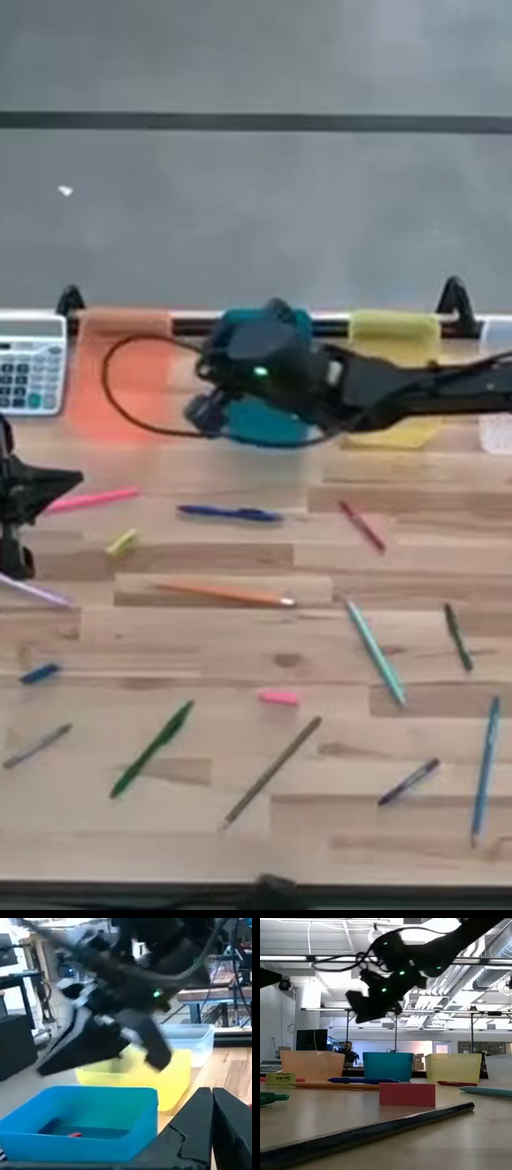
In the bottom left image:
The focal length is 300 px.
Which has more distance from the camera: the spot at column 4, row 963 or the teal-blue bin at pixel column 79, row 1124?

the spot at column 4, row 963

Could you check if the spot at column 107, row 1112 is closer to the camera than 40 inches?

yes

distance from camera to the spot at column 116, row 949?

28.9 centimeters

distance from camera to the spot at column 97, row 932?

28.9 centimeters

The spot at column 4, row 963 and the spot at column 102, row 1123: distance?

413.8 centimeters

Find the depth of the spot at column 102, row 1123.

47.6 centimeters

